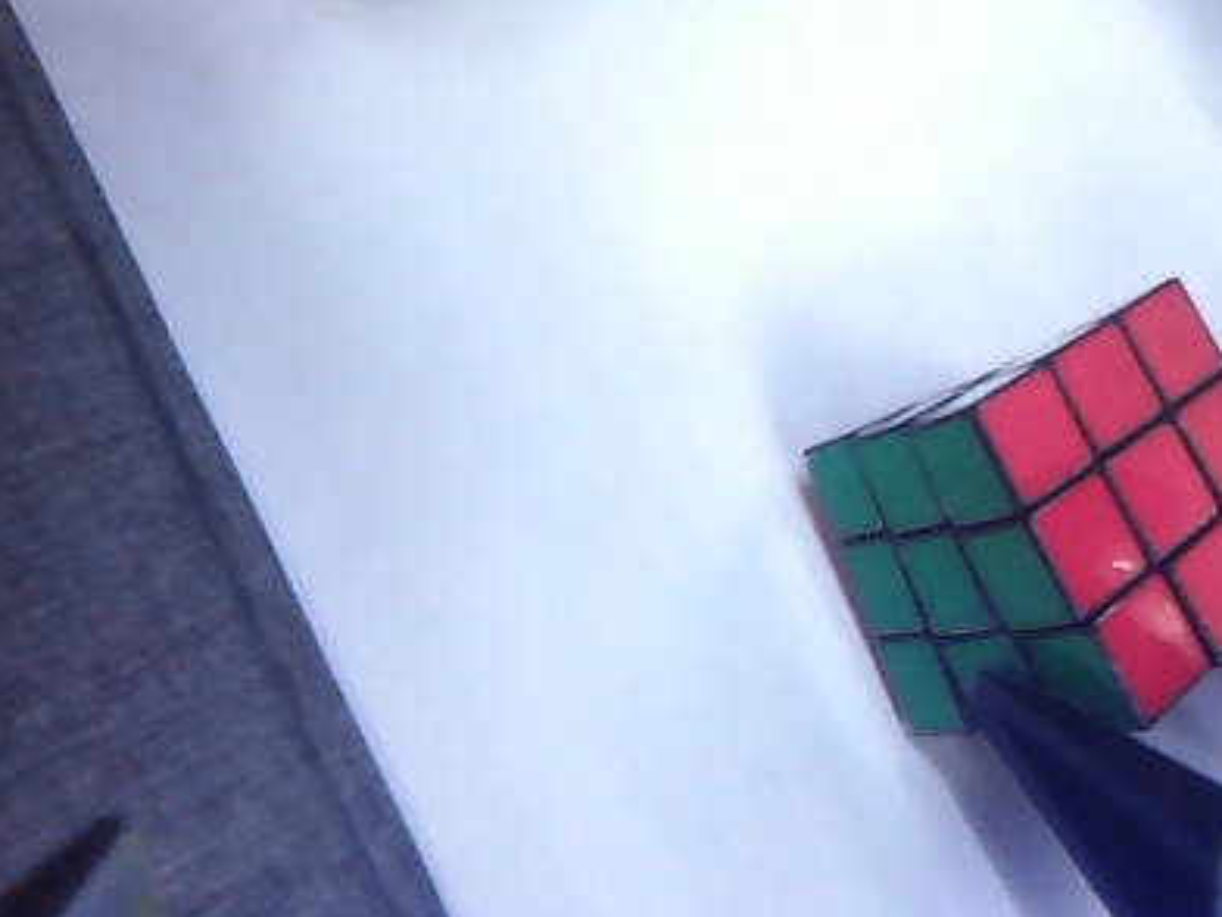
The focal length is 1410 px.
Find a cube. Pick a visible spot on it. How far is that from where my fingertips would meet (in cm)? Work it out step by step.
Where the fingertips would meet: at (676, 842), depth ~ 9.5 cm
Cube: at (1083, 522), depth ~ 22.6 cm
Ahead = object depth - fingertip depth = 22.6 - 9.5 = 13.1 cm
Right of the fingertips ~ 5.2 cm
Down from the fingertips ~ 0.2 cm
Distance = sqrt(ahead**2 + right**2 + down**2) = sqrt(13.1**2 + 5.2**2 + 0.2**2) = 14.1 cm
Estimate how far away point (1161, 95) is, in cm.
35.9
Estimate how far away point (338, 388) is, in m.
0.25
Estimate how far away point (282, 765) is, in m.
0.21
